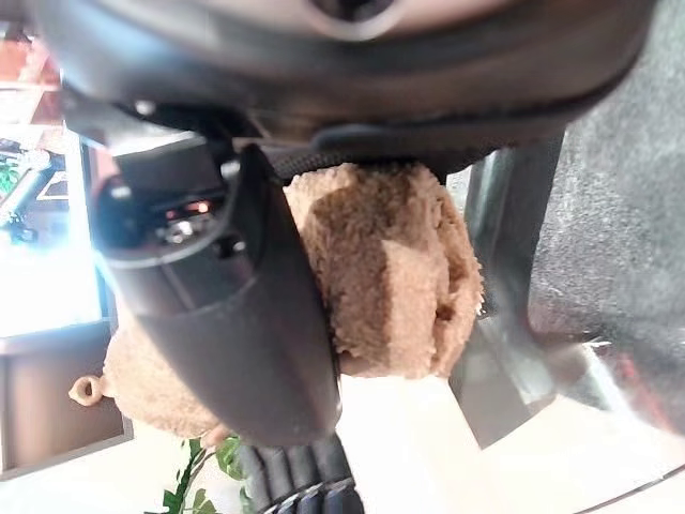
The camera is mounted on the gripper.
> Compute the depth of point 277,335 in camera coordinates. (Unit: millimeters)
roughly 73 millimeters
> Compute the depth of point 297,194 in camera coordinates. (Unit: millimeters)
roughly 83 millimeters
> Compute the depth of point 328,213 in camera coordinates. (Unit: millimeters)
roughly 87 millimeters
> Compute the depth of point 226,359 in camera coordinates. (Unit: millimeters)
roughly 73 millimeters
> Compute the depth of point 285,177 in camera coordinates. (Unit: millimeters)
roughly 84 millimeters
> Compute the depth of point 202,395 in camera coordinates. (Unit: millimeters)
roughly 80 millimeters
